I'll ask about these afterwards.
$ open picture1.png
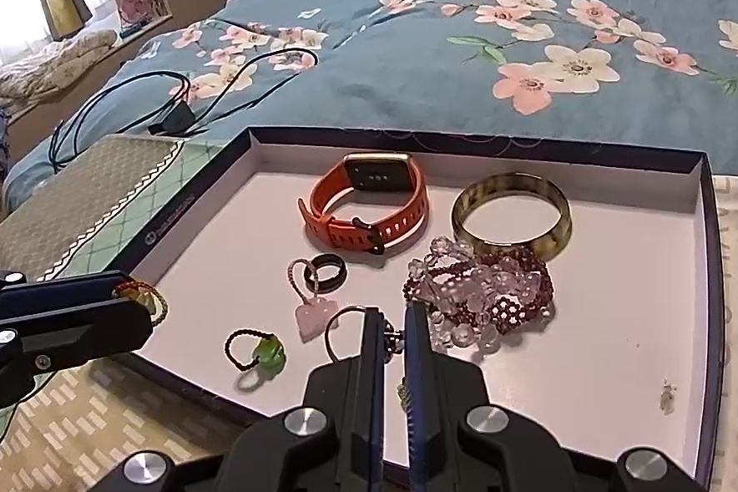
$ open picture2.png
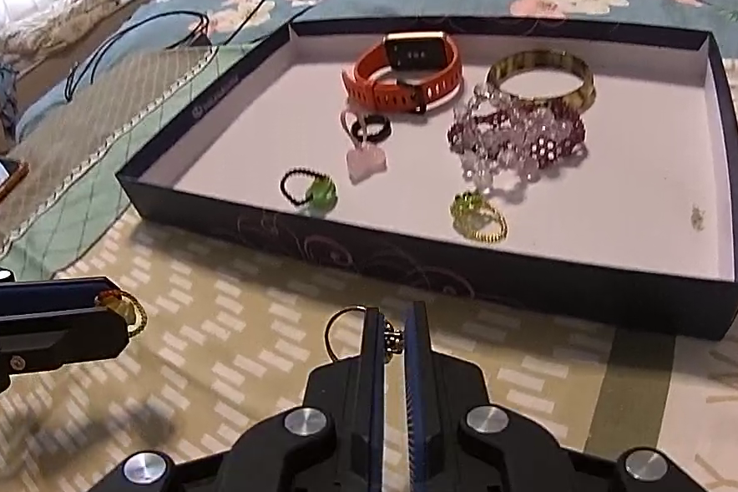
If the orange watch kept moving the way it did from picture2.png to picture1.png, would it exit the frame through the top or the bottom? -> the bottom
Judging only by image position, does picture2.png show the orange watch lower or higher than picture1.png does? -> higher
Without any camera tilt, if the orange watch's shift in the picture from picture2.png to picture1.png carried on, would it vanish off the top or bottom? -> bottom
